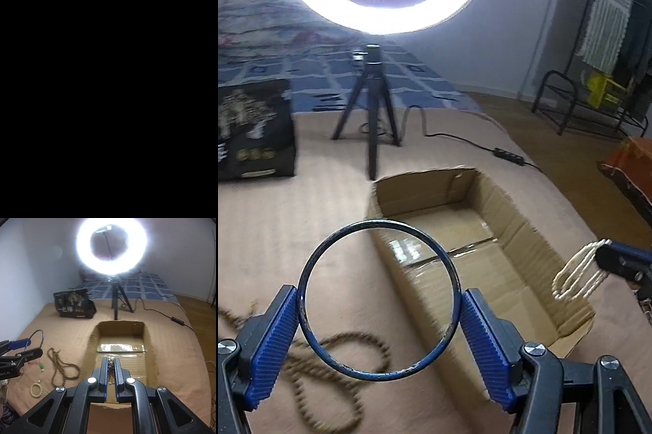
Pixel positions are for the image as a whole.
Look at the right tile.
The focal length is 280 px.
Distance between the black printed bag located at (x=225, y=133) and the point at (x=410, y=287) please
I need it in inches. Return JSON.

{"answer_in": 13.0}

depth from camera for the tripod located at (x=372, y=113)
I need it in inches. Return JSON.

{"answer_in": 15.6}

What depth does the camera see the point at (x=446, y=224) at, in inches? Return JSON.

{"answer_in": 15.1}

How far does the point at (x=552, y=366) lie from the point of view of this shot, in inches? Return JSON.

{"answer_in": 2.8}

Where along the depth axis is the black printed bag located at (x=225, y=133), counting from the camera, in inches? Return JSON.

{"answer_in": 12.0}

